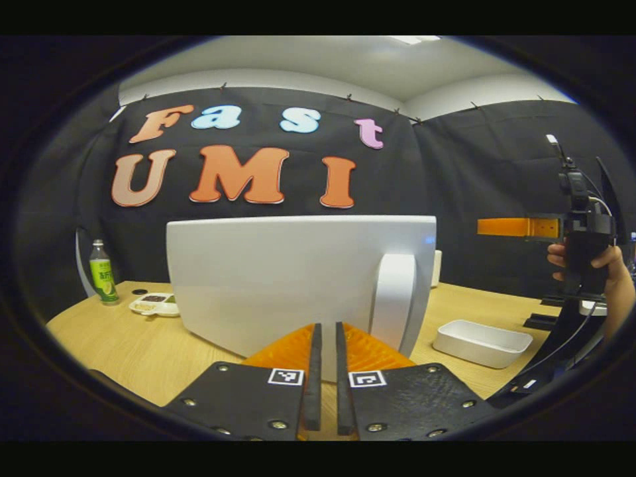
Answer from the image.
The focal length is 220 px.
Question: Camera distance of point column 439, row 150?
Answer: 43.2 inches

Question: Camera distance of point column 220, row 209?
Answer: 27.9 inches

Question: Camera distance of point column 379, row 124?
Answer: 37.7 inches

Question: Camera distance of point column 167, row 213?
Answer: 25.5 inches

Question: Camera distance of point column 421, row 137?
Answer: 42.2 inches

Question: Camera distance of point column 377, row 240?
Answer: 5.6 inches

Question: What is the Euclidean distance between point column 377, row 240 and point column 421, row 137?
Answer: 52.2 inches

